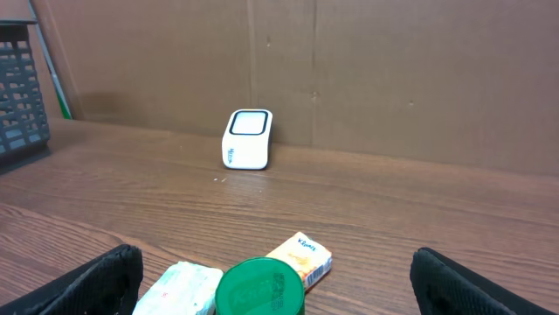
How far must you still advance to be level with the green-lidded jar at column 260, row 290? Report lengths in mm. Roughly is fine.
Estimated 75 mm.
From the wrist cam's point of view, where is the green-lidded jar at column 260, row 290 relative to the gripper's aim, horizontally and vertically? Report lengths in mm. Roughly is fine.
12 mm to the left and 103 mm down.
